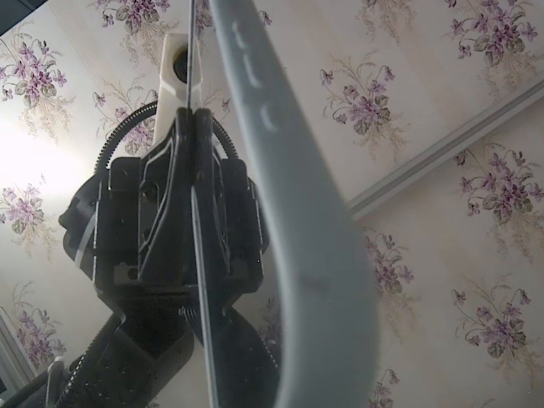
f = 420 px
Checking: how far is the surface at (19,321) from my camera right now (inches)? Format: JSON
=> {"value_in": 27.1}
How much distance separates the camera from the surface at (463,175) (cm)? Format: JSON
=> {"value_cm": 69.6}
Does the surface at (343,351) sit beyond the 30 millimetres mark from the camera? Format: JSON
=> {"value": true}
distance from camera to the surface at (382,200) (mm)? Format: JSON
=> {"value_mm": 662}
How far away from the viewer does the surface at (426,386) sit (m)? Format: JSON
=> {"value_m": 0.687}
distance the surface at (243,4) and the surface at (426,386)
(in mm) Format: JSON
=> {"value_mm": 722}
